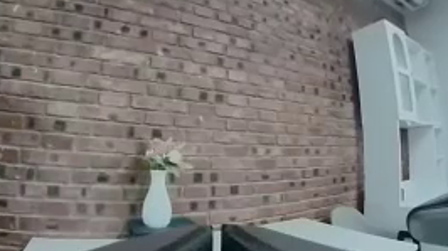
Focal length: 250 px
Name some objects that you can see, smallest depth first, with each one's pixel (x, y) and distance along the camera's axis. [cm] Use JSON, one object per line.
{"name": "white vase", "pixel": [157, 204], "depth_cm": 85.7}
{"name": "white shelf", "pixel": [400, 90], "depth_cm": 145.8}

